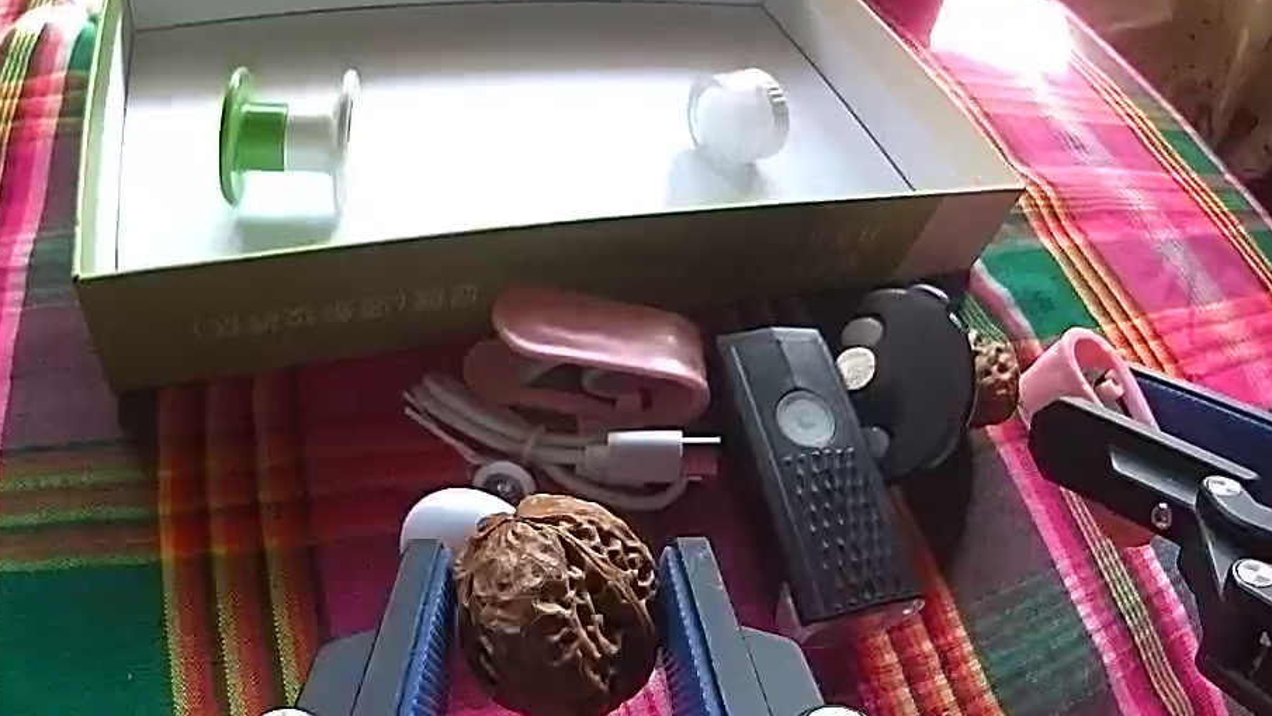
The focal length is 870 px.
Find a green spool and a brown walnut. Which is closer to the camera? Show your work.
Green spool: at (288, 135), depth ~ 19.2 cm
Brown walnut: at (555, 606), depth ~ 10.2 cm
Compare the depths: 10.2 < 19.2
Closer to the camera: brown walnut
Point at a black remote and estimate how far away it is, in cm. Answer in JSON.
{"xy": [815, 473], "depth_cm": 16.1}
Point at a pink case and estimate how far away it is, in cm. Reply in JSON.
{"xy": [598, 353], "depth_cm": 16.9}
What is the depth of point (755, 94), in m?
0.234
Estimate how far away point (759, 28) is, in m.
0.311
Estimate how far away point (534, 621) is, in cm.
10.2
